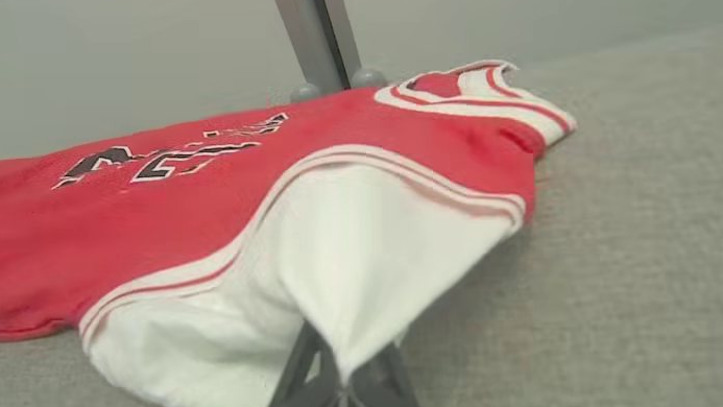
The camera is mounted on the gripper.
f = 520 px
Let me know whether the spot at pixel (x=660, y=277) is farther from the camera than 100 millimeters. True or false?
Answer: True.
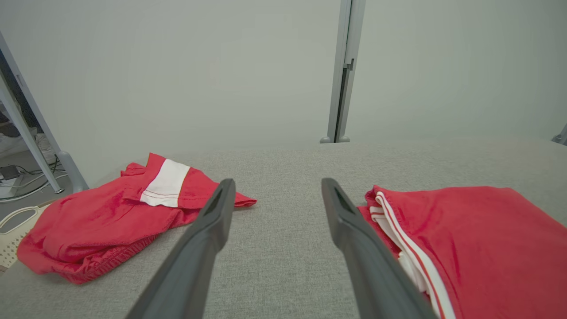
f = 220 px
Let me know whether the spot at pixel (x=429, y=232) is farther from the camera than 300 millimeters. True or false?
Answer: False.
